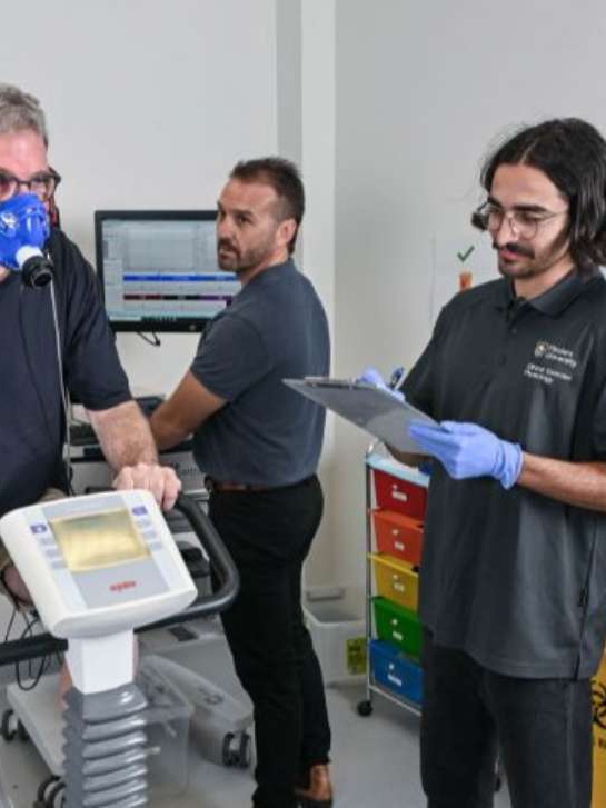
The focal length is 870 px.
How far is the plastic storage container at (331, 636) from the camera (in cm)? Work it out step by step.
Endpoints: (329, 587), (347, 685)
Actual size ≈ 36.8 cm
Size in the image = √((347 - 329)² + (685 - 587)²) = 100 px
Distance = focal length × actual size / size in the image = 870 × 36.8 / 100 = 320.2 cm
